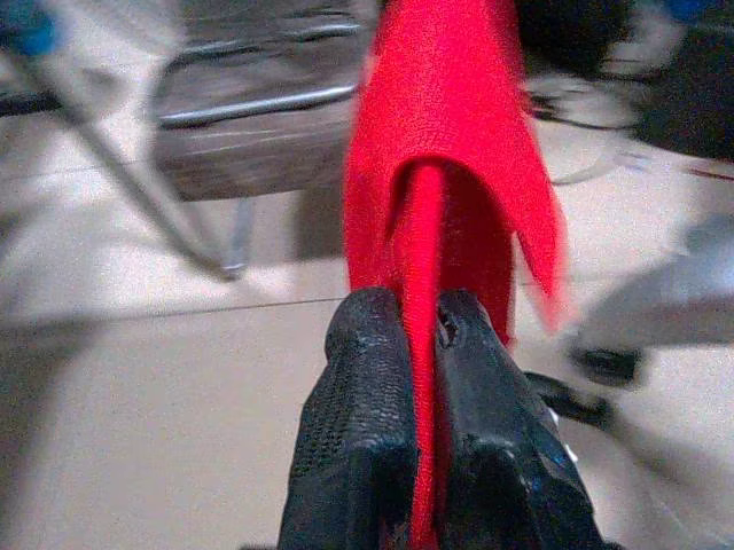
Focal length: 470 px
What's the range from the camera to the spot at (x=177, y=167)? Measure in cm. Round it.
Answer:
83cm
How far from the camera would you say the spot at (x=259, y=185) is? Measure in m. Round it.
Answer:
0.86m
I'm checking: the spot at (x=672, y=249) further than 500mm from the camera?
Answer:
Yes
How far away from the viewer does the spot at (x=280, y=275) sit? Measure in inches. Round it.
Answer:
43in
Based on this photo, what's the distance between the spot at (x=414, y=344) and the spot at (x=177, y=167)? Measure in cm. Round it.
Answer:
86cm
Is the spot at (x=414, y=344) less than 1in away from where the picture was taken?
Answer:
No
